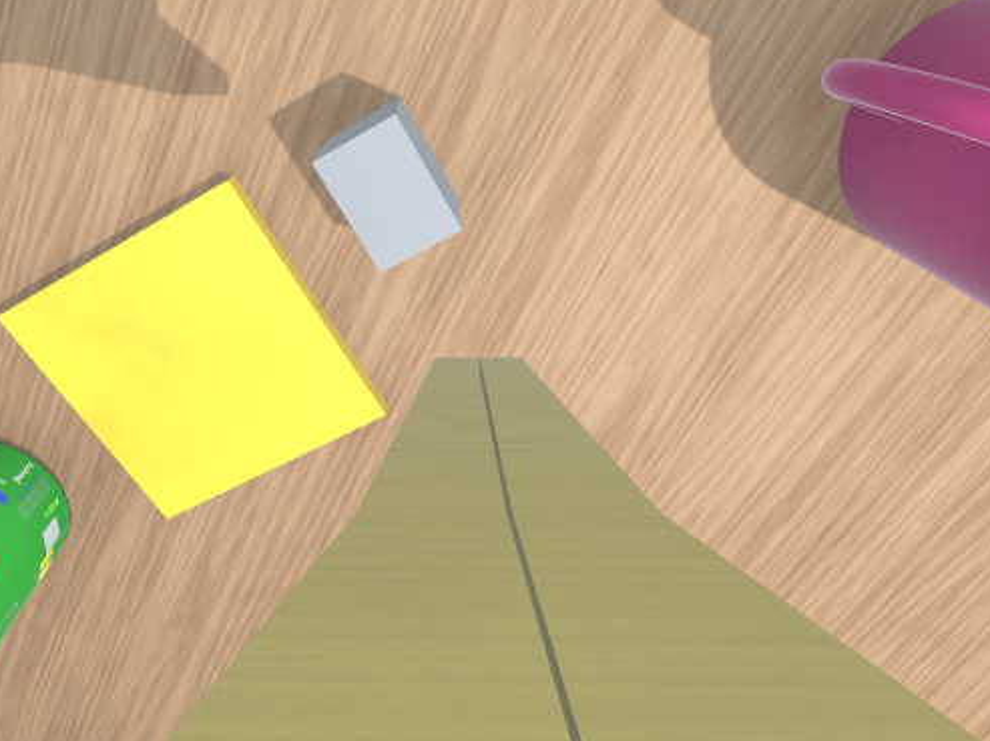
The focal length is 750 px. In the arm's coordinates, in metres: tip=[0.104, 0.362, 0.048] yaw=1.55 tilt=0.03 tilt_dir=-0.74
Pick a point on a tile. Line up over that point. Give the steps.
Tile: pixel (197, 352)
Where the gripper would land: (456, 176)
Gap right in the picture ≈ -0.093 m
Gap up in the picture ≈ -0.065 m
Picture right, in the arm's axes = (cos(yaw), sin(yaw)) = (cos(1.55), sin(1.55)) = (0.021, 1.000)
Picture up, in the arm's axes = (-sin(yaw), cos(yaw)) = (-1.000, 0.021)
Move = gap right · picture right + gap up · picture up = -0.093 · (0.021, 1.000) + (-0.065) · (-1.000, 0.021) = (0.063, -0.094) m
New position = tip + move = (0.104, 0.362) + (0.063, -0.094) = (0.167, 0.268) m
Distance to move = √(0.063² + (-0.094)²) = 0.113 m
Lined up before moving (within 0.02 m)? 0.113 ≥ 0.02, so no
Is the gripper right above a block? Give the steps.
Block: pixel (390, 185)
Where the gripper would land: (456, 176)
Gap right in the picture ≈ -0.020 m
Gap up in the picture ≈ 0.006 m
Picture right, in the arm's axes = (cos(yaw), sin(yaw)) = (cos(1.55), sin(1.55)) = (0.021, 1.000)
Picture up, in the arm's axes = (-sin(yaw), cos(yaw)) = (-1.000, 0.021)
Move = gap right · picture right + gap up · picture up = -0.020 · (0.021, 1.000) + 0.006 · (-1.000, 0.021) = (-0.006, -0.020) m
New position = tip + move = (0.104, 0.362) + (-0.006, -0.020) = (0.098, 0.342) m
Distance to move = √((-0.006)² + (-0.020)²) = 0.021 m
Lined up (within 0.02 m)? 0.021 ≥ 0.02, so no
